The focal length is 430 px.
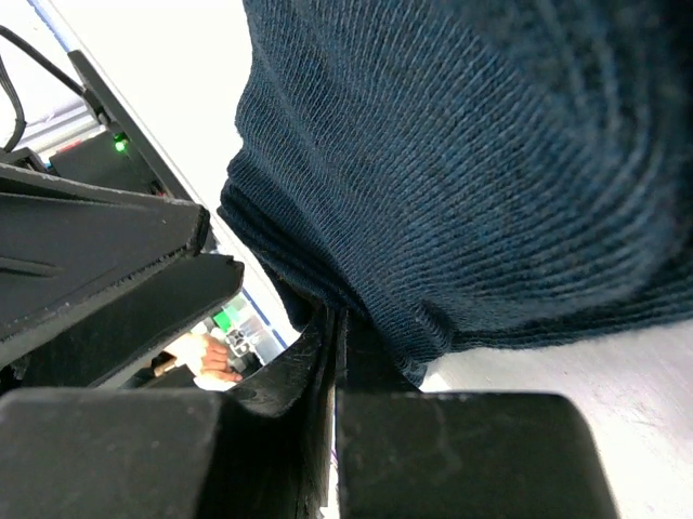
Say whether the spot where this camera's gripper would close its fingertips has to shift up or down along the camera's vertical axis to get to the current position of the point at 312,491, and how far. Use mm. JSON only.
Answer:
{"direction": "down", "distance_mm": 23}

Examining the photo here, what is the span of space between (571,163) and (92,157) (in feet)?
1.202

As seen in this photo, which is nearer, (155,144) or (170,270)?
(170,270)

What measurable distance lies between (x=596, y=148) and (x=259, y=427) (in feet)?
0.169

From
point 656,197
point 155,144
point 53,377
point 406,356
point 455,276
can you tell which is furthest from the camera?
point 155,144

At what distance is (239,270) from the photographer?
154mm

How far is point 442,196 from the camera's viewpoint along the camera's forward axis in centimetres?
7.8

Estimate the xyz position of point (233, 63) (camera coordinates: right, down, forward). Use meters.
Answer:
(-0.038, -0.060, 0.131)

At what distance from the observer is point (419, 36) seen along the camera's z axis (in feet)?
0.203

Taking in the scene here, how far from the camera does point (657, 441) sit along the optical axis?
0.231 ft

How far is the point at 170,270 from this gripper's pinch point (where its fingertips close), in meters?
0.063

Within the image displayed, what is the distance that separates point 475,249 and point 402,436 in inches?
2.05

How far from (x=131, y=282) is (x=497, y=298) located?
0.085 meters

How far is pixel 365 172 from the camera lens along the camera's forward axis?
9.4cm

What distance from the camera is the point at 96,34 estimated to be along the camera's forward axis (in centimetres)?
26.1

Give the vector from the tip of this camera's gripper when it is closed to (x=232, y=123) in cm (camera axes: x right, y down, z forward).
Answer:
(-4.0, -6.8, 0.7)

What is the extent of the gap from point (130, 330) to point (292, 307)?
56mm

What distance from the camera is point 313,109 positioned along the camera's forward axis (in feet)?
0.310

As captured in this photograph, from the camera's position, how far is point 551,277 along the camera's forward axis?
6.8 centimetres

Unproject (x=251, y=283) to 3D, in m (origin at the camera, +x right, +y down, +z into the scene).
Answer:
(-0.082, 0.021, 0.338)

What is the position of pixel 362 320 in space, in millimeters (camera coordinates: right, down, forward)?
(2, 18, 121)

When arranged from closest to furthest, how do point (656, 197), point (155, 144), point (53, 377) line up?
point (656, 197) → point (53, 377) → point (155, 144)

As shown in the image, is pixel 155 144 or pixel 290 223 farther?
pixel 155 144

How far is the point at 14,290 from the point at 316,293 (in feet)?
0.255

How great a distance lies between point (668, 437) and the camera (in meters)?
0.068

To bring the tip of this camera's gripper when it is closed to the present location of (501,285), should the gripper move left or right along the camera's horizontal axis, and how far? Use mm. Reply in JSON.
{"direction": "right", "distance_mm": 32}
